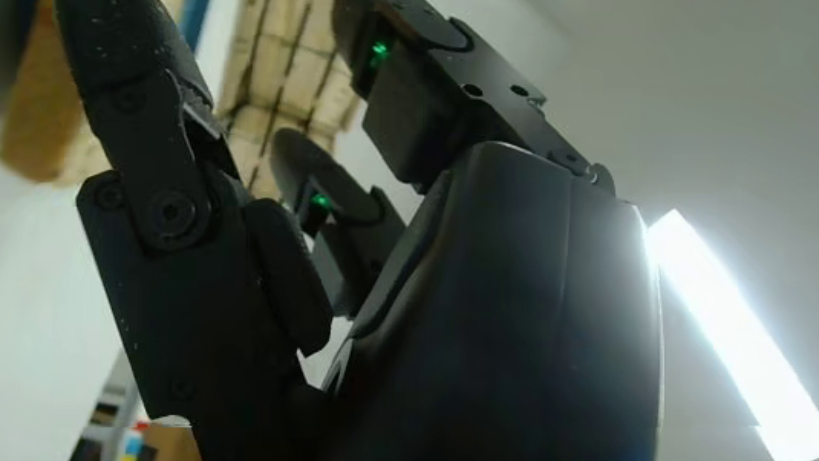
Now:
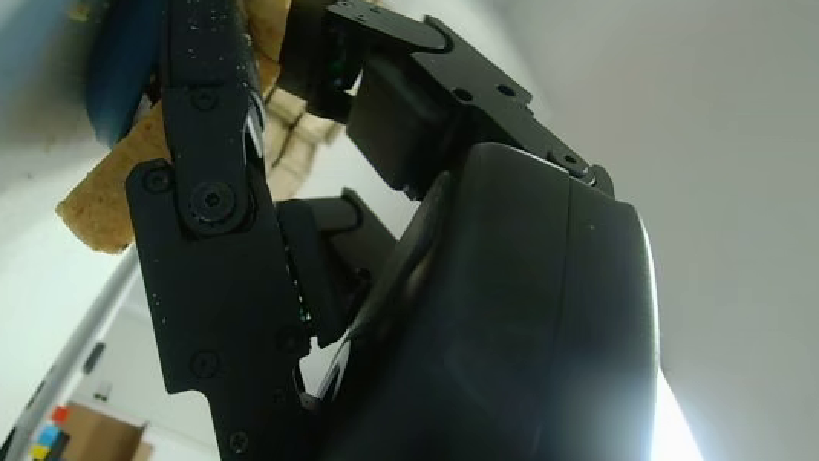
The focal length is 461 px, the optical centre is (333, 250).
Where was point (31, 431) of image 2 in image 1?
[117, 445]
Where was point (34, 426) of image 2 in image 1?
[119, 440]
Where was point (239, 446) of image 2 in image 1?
on the gripper
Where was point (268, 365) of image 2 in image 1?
on the gripper
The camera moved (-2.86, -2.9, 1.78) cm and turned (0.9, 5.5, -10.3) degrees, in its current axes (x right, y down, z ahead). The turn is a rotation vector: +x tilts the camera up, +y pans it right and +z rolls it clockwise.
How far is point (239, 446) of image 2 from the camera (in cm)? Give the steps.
Same point in image 1: it moves with the camera, so can't triangulate
Depth by eye ≈ 7.0 cm
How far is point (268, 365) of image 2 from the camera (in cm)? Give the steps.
Same point in image 1: it moves with the camera, so can't triangulate
Depth by eye ≈ 7.2 cm
